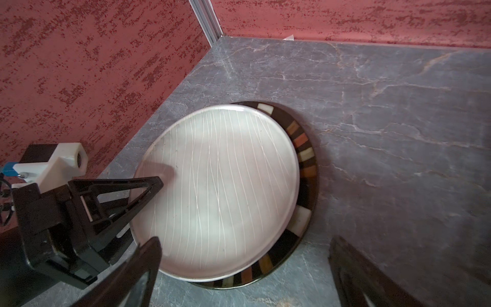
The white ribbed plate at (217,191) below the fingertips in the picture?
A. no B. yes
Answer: A.
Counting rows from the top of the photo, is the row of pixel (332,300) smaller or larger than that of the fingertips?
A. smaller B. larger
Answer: B.
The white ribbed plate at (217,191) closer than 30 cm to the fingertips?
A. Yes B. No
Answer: A.
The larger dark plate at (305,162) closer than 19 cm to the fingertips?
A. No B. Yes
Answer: B.
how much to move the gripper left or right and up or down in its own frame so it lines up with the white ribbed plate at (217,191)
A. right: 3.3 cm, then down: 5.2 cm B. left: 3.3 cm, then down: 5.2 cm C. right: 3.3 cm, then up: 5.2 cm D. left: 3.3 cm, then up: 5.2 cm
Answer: B.
